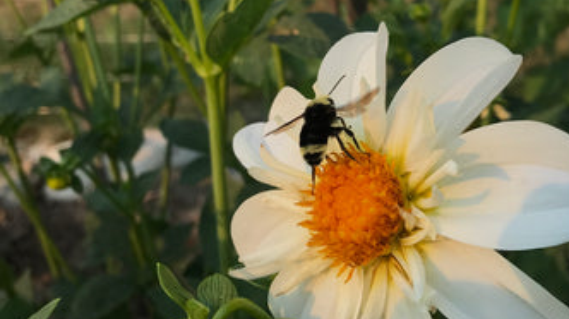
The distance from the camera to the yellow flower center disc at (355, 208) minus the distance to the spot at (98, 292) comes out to -18.4 cm.
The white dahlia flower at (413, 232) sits 34.7 cm from the camera.
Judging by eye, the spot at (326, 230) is 34.1 cm from the camera.
